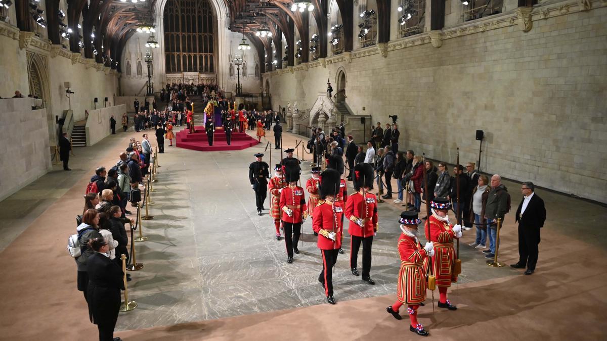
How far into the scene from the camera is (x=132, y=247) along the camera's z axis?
6.84 meters

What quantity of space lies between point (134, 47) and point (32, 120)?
36.7m

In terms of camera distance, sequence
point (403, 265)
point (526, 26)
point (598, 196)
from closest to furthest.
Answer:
point (403, 265)
point (598, 196)
point (526, 26)

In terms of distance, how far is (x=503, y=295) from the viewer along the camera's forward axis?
6047 mm

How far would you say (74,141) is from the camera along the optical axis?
2372 cm

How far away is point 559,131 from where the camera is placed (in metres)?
12.1

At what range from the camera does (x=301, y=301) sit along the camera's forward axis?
5.91 meters

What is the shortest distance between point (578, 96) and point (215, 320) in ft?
36.8

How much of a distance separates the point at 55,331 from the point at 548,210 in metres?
10.4

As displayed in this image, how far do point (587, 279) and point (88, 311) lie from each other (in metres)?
7.33

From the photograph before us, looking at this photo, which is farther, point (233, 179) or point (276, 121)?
point (276, 121)

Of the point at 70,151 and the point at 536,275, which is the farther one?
the point at 70,151

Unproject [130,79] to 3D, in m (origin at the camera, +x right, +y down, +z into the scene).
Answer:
(-19.48, -10.27, 47.81)

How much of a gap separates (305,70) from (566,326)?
3222 centimetres

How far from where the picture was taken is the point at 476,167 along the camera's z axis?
50.2 feet

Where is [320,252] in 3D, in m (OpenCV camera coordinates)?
(0.31, 1.52, 7.86)

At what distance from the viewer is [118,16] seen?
3966cm

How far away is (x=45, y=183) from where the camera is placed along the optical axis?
14.1 meters

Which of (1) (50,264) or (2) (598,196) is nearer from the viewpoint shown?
(1) (50,264)

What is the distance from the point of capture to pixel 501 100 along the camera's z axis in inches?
561

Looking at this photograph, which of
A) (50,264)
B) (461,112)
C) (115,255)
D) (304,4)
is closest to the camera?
(115,255)

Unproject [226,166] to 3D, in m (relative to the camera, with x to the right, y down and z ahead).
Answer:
(-3.17, -0.17, 17.44)

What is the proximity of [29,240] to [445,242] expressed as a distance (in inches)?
317
